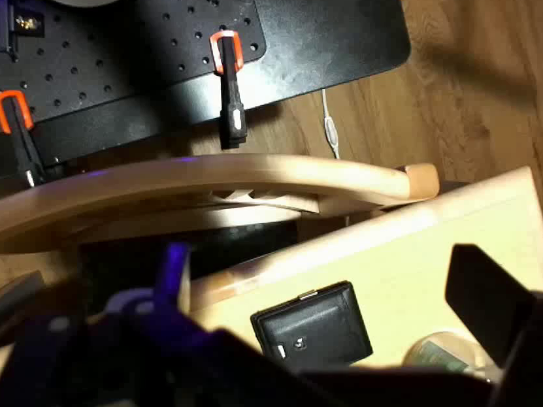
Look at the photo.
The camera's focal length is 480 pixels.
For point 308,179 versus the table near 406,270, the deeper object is the table near 406,270.
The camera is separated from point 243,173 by 0.394 metres.
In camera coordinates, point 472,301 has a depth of 0.151 metres.
